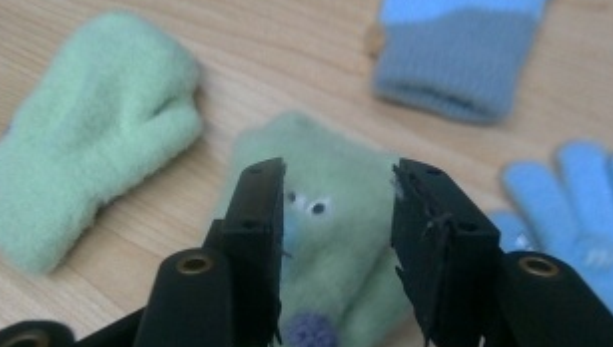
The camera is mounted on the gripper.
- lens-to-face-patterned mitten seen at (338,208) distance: 5 inches.
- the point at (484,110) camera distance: 7 inches.
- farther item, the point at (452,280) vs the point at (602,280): The point at (602,280).
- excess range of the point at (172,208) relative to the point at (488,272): 4 inches.
